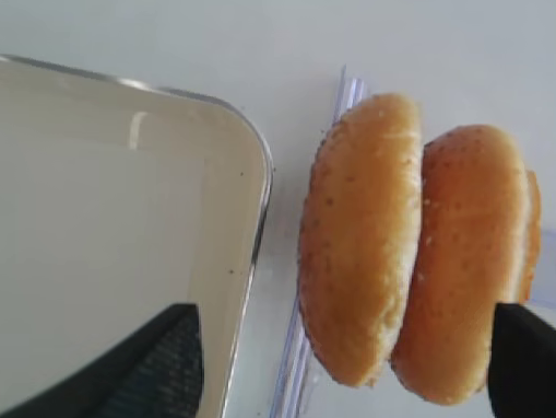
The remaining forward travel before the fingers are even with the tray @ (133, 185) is 12.2 cm.
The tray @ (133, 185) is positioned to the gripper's left.
